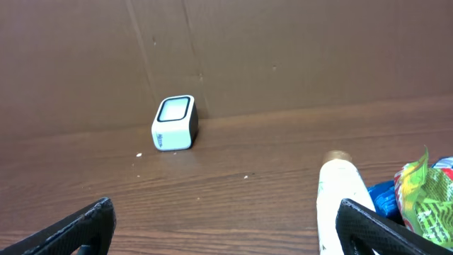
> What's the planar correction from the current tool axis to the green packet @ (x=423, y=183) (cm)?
It's 19.9 cm to the right and 7.5 cm down in the gripper's frame.
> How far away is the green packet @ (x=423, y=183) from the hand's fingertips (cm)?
It's 24.1 cm.
